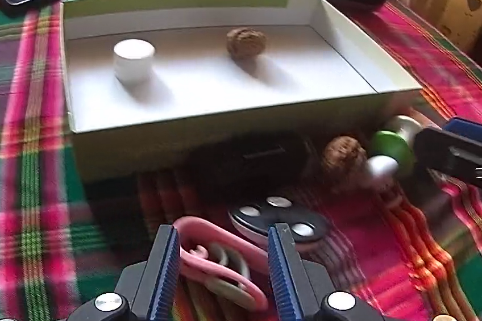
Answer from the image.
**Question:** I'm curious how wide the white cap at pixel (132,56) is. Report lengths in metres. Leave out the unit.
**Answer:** 0.025

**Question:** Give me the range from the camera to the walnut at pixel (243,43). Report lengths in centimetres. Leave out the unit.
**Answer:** 25.2

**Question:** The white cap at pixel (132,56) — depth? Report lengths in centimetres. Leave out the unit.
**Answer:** 21.5

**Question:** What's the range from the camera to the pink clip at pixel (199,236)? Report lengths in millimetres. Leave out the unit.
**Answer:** 144

